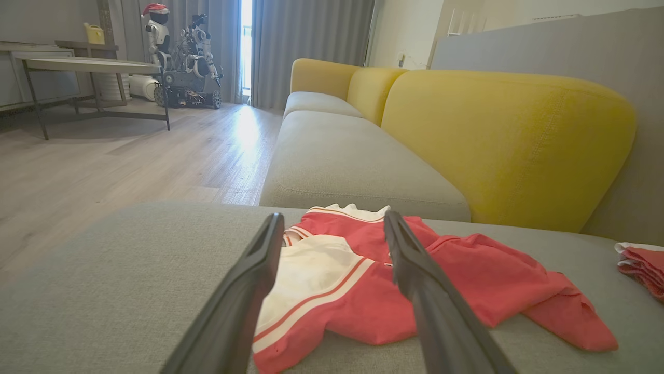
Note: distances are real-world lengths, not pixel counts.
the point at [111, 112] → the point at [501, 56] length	2.464 meters
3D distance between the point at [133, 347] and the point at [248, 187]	1.131 meters
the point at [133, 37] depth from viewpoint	2.888 meters
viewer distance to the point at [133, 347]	0.199 meters
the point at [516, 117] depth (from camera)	0.619 meters
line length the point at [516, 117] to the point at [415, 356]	0.651 meters
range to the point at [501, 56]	1.089 meters
